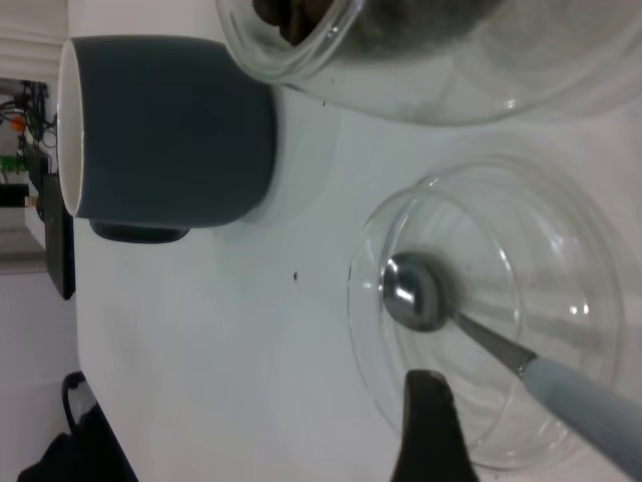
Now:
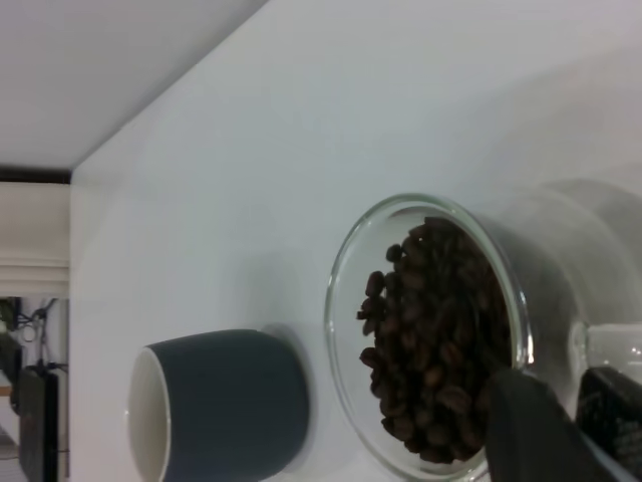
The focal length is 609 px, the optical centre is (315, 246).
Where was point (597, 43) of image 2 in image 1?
out of view
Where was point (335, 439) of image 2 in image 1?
[300, 180]
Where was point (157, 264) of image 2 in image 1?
[135, 16]
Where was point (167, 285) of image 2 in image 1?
hidden
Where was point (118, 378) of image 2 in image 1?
hidden
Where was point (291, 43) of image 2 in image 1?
out of view
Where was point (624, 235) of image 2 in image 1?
out of view
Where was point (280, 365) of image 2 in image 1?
[237, 87]
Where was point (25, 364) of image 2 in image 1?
[50, 171]
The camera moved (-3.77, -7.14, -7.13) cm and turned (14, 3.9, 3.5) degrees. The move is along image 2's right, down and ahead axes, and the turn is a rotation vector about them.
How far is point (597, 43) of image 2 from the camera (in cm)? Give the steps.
Match in image 1: out of view, so can't triangulate
Depth ~ 22.4 cm
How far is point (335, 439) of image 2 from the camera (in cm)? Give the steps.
Match in image 1: (300, 180)
Lens distortion: small
With the camera's turn undone = (300, 180) rotated by (-14, -3.9, -3.5) degrees = (259, 332)
Shift in y = 332 - 439 = -107 px
Pixels from centre = 332 - 246 = 86 px
Depth = (focal length * move down - pixels from centre * move ahead) / shift = (609 * (-7.14) - 86 * (-7.13)) / (-107) = (-4348.26 - (-613.18)) / (-107) = -3735.08 / (-107) = 34.9 cm
